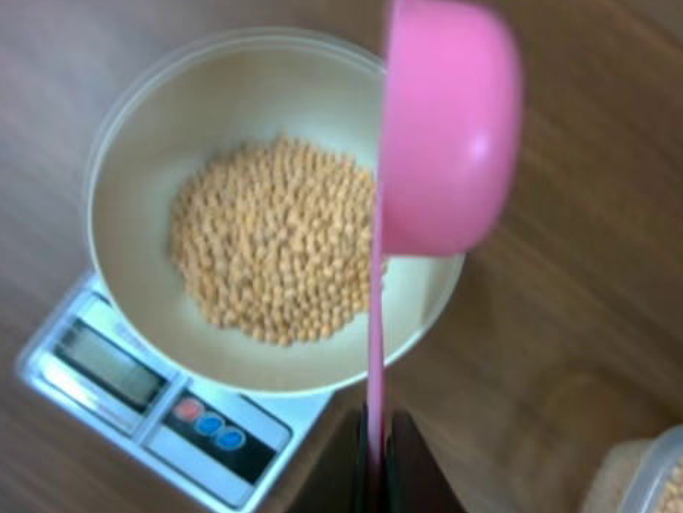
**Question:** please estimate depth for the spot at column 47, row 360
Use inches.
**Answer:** 10.7

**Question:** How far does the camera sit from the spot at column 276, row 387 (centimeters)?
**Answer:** 20.5

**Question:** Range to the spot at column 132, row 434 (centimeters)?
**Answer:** 27.1

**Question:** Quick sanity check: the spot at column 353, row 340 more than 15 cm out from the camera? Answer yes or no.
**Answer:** Yes.

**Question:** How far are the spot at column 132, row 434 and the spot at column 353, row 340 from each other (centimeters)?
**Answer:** 13.4

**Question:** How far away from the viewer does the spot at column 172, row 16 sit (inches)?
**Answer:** 13.3

